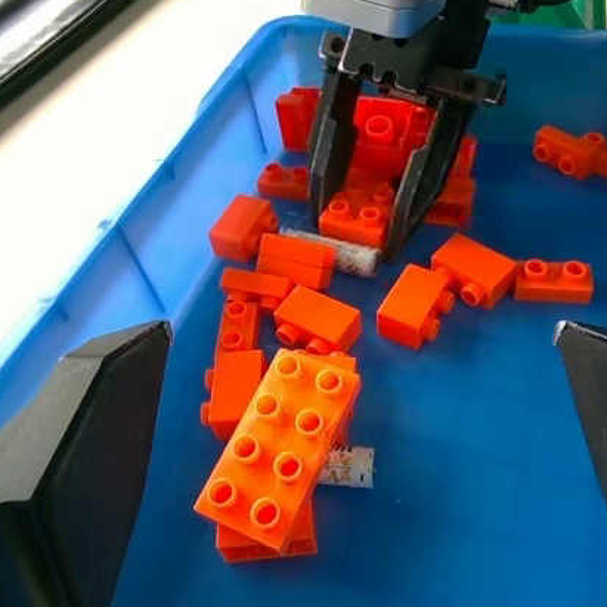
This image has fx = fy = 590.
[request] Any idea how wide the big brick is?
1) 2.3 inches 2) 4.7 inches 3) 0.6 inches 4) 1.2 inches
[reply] 4) 1.2 inches
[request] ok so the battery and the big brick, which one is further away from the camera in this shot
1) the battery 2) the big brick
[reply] 1) the battery
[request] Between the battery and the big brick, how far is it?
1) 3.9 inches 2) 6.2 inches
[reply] 1) 3.9 inches
